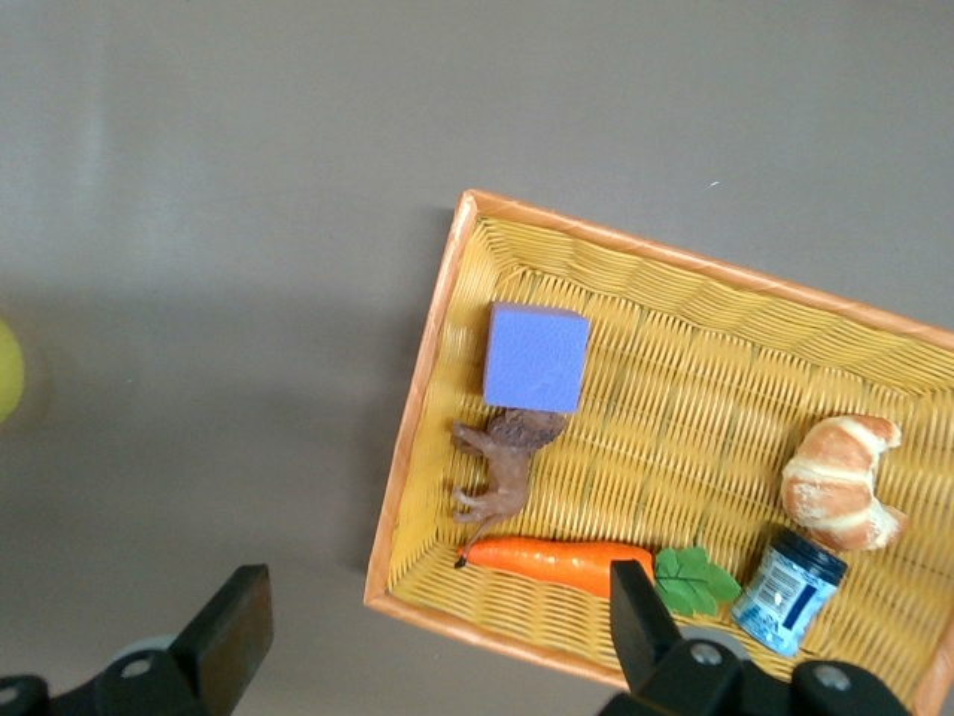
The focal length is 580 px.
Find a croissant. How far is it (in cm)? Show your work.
Position in the image: (842, 481)
Opposite edges: (838, 417), (843, 551)
Apparent size = √((843 − 838)² + (551 − 417)²) = 134 px
Actual size ≈ 9.2 cm
Depth = focal length × actual size ÷ apparent size = 580 × 9.2 ÷ 134 = 39.8 cm
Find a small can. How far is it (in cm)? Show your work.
Position in the image: (790, 589)
Opposite edges: (757, 640), (816, 545)
Apparent size = √((816 − 757)² + (640 − 545)²) = 112 px
Actual size ≈ 7.8 cm
Depth = focal length × actual size ÷ apparent size = 580 × 7.8 ÷ 112 = 40.4 cm
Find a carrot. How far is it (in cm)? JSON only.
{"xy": [561, 558], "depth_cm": 41.6}
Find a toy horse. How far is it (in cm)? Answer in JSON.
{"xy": [498, 461], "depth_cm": 40.2}
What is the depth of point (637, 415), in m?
0.426
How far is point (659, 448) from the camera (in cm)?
42.7
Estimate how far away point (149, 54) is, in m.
0.417
